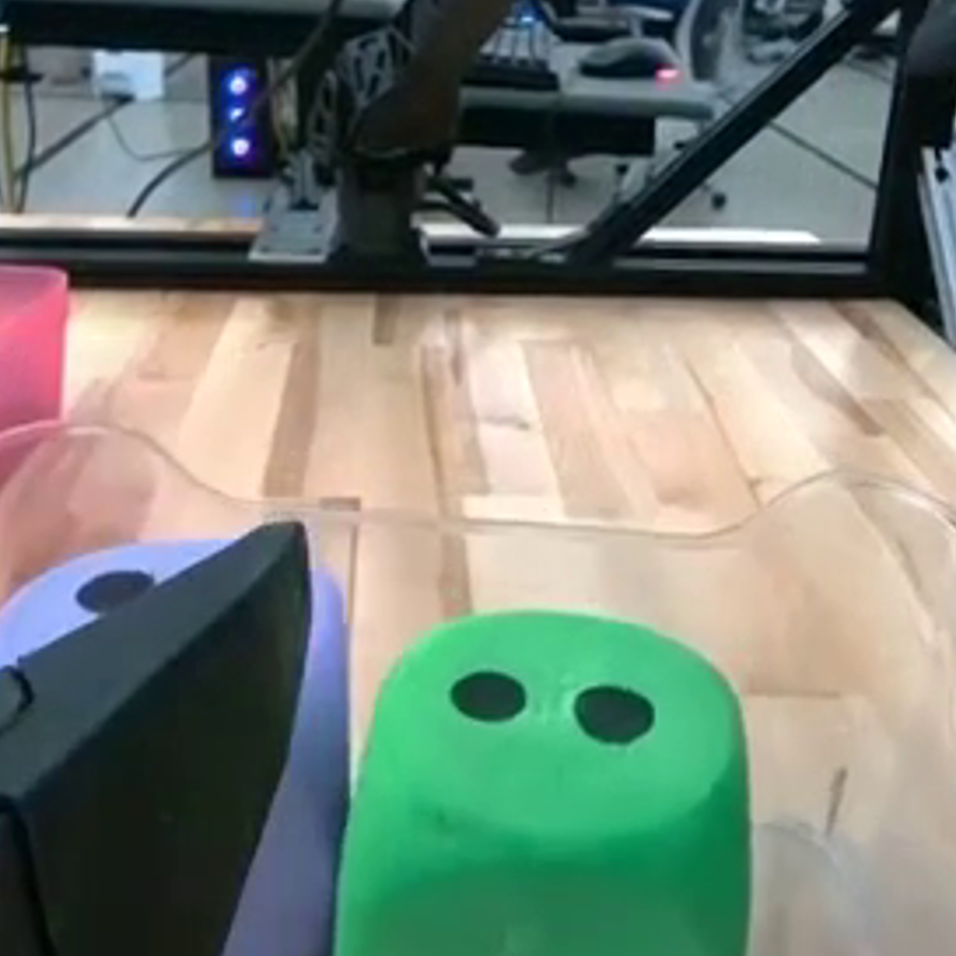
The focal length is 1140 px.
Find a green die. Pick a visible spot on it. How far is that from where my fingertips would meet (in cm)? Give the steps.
Where the fingertips would meet: at (658, 568), depth ~ 11.0 cm
Green die: at (548, 800), depth ~ 21.3 cm
Forward = object depth - fingertip depth = 21.3 - 11.0 = 10.3 cm
Right of the fingertips ~ -1.1 cm
Down from the fingertips ~ 6.2 cm
Distance = sqrt(forward**2 + right**2 + down**2) = sqrt(10.3**2 + (-1.1)**2 + 6.2**2) = 12.1 cm
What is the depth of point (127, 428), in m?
0.553
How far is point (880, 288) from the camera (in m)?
0.812
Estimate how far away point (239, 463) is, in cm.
52.9
